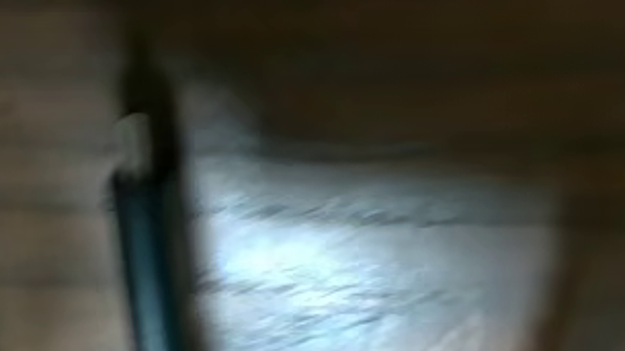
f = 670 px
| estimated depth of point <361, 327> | 9 centimetres. |
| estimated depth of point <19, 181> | 8 centimetres. |
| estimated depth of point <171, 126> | 7 centimetres. |
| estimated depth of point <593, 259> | 8 centimetres. |
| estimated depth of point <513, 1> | 7 centimetres. |
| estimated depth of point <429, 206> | 8 centimetres. |
